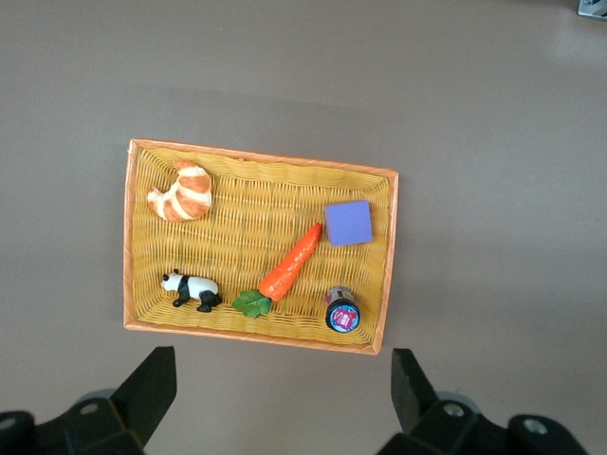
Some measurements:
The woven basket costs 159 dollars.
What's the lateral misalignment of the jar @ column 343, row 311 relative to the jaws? right: 2.5 in
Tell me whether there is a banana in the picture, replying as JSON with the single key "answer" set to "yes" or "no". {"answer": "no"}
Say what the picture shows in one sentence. A yellow woven basket on a grey surface holds a croissant, a toy panda, a carrot, a blue-purple block and a small dark-lidded jar, with black gripper fingers at the bottom edge.
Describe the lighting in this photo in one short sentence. The lighting is soft and even, with only faint shadows.
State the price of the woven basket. 159 dollars
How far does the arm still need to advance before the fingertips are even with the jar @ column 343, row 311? 14.1 in
